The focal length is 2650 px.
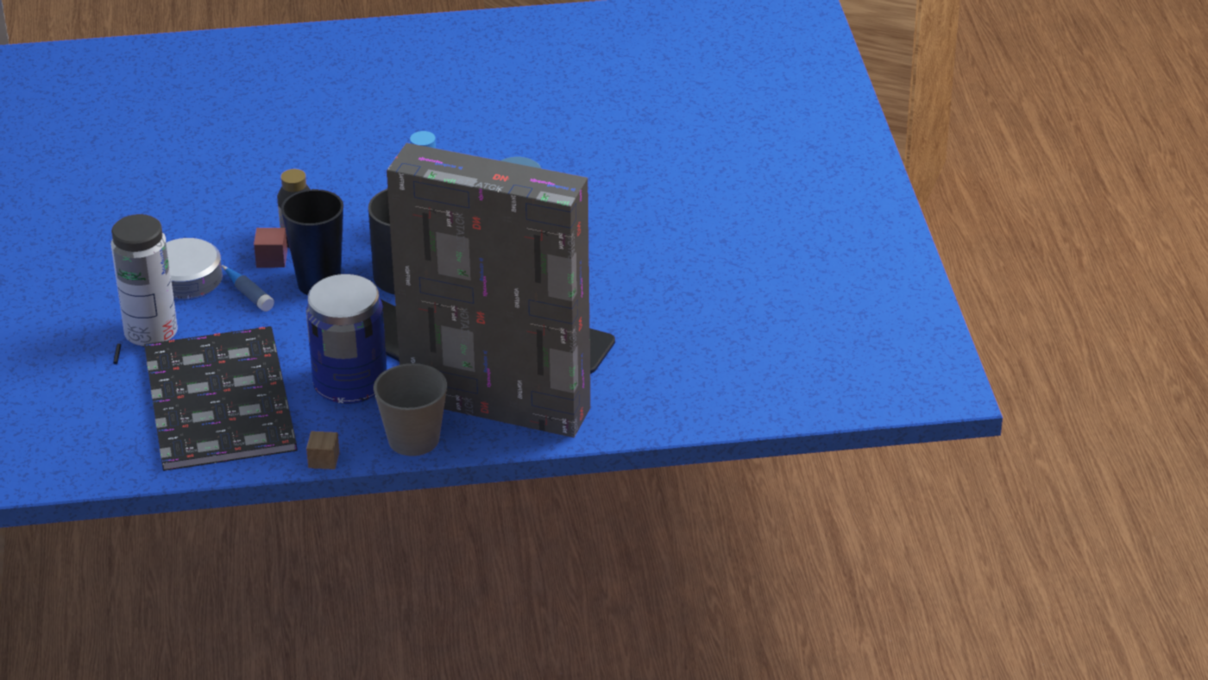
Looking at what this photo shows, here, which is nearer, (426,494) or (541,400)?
(541,400)

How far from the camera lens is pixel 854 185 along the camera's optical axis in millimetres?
3335

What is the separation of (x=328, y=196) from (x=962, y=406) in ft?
2.569

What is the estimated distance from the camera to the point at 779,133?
11.246 ft

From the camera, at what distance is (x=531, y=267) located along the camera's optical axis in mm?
2823

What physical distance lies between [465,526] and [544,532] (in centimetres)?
11.4

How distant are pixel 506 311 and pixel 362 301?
177mm

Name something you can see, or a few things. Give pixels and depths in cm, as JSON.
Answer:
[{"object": "block", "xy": [270, 248], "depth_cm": 318.7}, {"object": "box", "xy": [493, 284], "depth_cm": 285.4}]

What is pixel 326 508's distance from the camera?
381.2cm

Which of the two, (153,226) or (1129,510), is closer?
(153,226)

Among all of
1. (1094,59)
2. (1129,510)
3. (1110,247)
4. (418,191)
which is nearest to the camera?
(418,191)

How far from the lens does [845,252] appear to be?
322.2cm

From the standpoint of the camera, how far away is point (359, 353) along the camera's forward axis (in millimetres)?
2953

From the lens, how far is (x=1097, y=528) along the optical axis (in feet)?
12.364

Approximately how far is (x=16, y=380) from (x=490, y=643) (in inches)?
33.22

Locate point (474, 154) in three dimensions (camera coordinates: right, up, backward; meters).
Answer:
(-0.166, 0.238, -3.394)

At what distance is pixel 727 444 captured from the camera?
9.671ft

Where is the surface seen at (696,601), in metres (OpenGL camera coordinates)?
(0.128, -0.361, -3.656)
